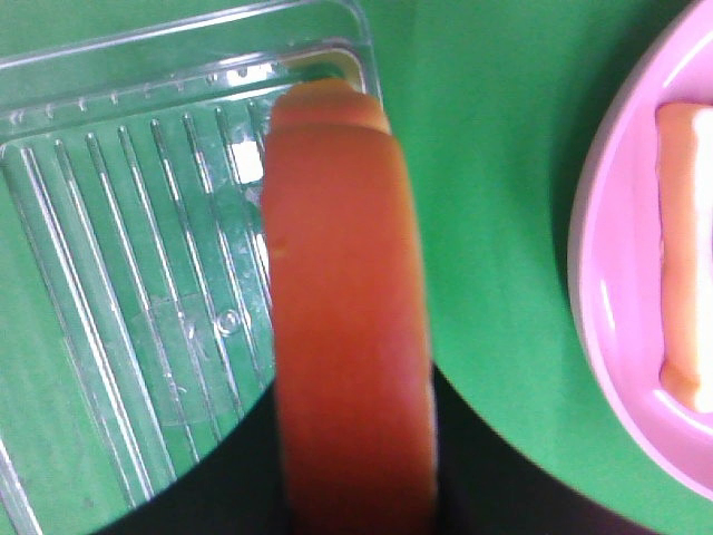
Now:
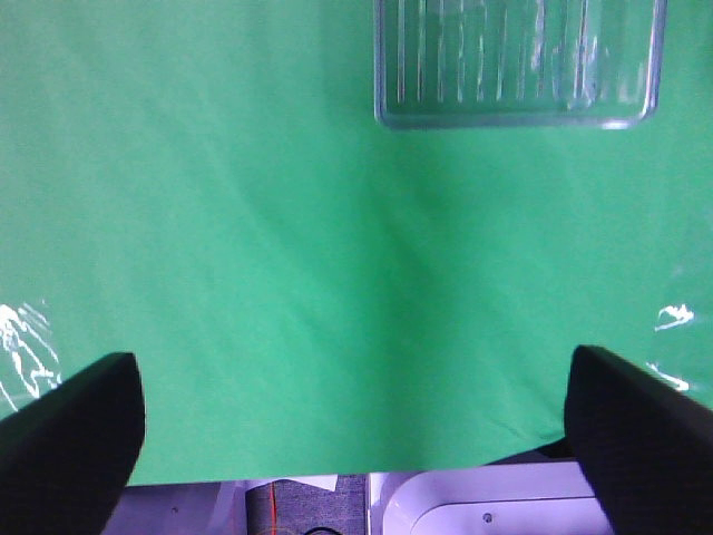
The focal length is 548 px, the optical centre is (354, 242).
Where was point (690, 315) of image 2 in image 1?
out of view
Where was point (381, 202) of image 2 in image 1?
out of view
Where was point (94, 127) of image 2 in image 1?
out of view
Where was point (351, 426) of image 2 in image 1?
out of view
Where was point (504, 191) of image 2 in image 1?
out of view
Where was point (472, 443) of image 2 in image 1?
out of view
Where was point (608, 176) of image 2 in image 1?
out of view
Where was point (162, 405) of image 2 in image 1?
out of view
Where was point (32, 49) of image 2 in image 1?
out of view
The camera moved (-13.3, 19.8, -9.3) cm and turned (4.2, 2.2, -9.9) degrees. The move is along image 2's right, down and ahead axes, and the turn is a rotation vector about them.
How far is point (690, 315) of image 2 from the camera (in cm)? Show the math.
In image 1: out of view, so can't triangulate
Estimated depth ≈ 34.3 cm
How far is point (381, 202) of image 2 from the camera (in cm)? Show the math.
In image 1: out of view, so can't triangulate
Estimated depth ≈ 32.0 cm
